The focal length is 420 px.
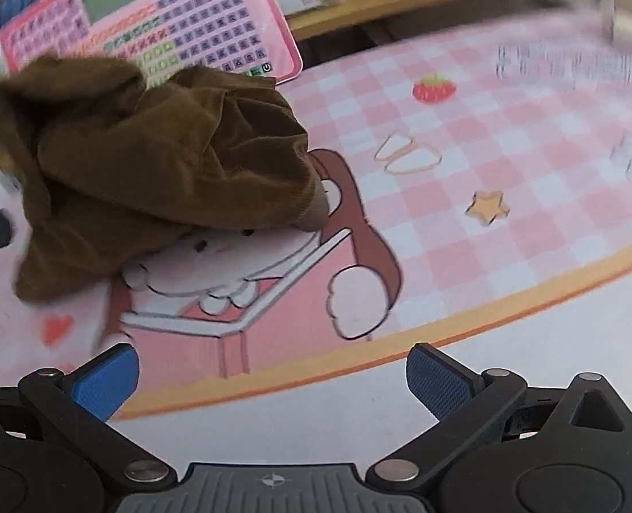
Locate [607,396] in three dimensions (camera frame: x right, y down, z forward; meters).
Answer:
(0.065, 0.031, 0.074)

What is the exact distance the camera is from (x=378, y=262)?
24.2cm

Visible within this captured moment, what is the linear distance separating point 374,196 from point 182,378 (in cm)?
16.5

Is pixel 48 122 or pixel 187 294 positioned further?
pixel 187 294

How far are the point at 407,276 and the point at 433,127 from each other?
13.4 centimetres

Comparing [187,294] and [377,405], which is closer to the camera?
[377,405]

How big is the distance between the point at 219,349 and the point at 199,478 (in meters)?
0.187

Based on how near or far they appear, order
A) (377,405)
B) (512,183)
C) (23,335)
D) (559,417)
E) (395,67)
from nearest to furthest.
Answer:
(559,417), (377,405), (512,183), (23,335), (395,67)

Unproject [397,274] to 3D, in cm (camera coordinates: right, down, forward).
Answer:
(4.5, 1.0, 23.4)

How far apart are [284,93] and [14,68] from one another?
0.324 metres

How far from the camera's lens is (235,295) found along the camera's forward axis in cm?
25.8

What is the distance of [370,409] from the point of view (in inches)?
7.52

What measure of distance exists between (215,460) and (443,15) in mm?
499

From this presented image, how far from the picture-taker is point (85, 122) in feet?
0.707

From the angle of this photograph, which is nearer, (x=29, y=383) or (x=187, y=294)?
(x=29, y=383)

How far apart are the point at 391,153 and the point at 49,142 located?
0.228m

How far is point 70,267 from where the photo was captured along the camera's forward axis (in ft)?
0.848

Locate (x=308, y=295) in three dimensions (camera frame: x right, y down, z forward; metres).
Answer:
(-0.004, 0.022, 0.242)

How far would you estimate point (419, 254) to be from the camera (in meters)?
0.237

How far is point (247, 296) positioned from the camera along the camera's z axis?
0.833 ft

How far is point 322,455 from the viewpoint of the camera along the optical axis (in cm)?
18.3

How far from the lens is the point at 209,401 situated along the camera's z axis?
216 millimetres

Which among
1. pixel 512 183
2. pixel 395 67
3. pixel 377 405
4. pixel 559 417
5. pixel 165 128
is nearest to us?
pixel 559 417
